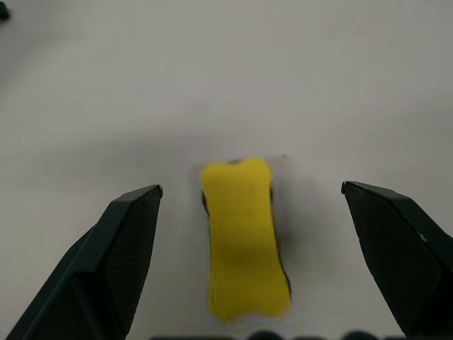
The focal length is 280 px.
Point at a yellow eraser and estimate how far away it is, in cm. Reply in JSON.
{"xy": [245, 239], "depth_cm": 12.0}
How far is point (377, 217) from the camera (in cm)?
8.1
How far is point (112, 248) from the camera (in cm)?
6.3
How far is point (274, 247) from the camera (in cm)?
11.8
